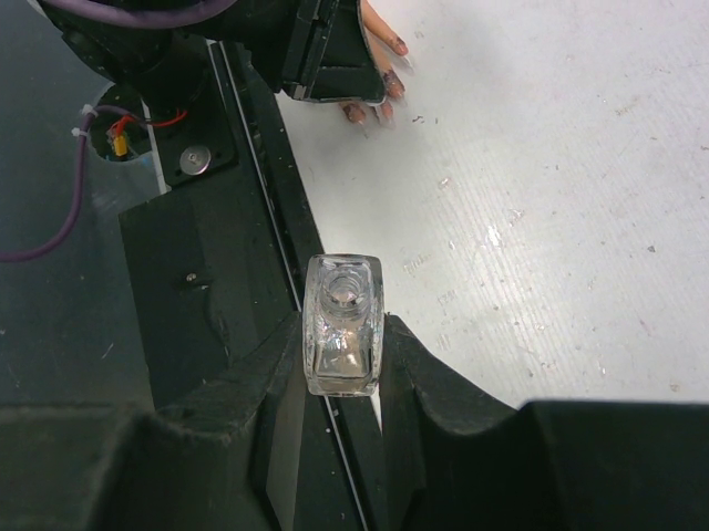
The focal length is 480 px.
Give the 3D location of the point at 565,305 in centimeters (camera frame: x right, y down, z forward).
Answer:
(14.8, 2.8, 33.7)

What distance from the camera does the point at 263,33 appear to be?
280 millimetres

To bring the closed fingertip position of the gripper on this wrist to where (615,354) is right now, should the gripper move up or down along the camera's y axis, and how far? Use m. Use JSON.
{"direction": "down", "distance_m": 0.042}

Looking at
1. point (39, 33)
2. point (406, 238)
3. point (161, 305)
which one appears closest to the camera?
point (406, 238)

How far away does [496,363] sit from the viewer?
33.8cm

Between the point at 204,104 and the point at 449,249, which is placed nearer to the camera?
the point at 449,249

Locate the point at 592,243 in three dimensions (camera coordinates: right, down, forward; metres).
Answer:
(0.170, -0.015, 0.344)

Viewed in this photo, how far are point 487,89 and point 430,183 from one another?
9.3cm

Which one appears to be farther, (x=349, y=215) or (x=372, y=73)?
(x=349, y=215)

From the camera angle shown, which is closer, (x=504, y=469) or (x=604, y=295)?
(x=504, y=469)

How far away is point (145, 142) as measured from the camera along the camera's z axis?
449mm

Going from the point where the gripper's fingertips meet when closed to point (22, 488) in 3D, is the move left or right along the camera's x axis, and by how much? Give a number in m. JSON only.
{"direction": "left", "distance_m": 0.017}

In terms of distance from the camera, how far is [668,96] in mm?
359

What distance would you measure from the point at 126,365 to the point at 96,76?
0.298 meters

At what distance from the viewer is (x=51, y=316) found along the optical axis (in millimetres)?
424

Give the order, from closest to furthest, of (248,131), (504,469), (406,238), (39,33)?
(504,469) → (406,238) → (248,131) → (39,33)

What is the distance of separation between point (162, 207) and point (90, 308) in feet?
0.355

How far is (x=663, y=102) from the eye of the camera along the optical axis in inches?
14.14

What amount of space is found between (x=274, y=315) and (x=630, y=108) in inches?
12.48

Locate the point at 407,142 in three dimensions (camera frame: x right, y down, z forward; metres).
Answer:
(0.043, -0.101, 0.394)

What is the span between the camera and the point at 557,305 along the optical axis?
1.110 feet

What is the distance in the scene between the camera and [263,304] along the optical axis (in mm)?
385

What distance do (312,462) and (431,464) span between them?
31.9 cm

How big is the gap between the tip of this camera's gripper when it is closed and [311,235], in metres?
0.251

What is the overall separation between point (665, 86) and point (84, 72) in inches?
20.96

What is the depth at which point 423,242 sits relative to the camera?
370 mm

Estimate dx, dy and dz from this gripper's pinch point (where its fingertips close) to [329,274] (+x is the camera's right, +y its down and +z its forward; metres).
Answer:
(-0.003, -0.016, -0.021)
